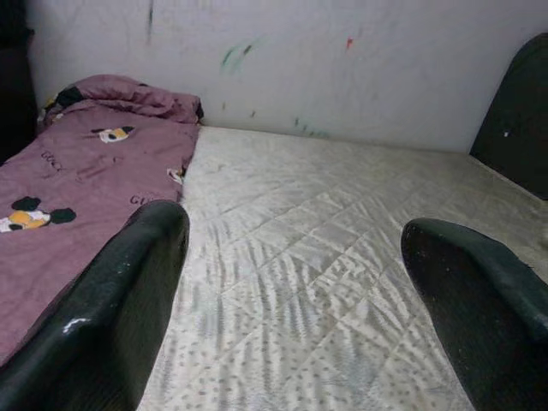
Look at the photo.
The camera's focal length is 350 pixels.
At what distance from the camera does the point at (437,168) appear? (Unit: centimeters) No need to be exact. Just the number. 140
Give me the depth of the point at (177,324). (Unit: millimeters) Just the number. 551
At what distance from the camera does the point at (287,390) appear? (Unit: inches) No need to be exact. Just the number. 19
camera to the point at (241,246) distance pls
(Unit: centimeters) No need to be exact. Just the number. 75
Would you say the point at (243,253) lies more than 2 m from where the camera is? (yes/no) No.
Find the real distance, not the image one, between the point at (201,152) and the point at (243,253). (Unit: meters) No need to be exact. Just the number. 0.53
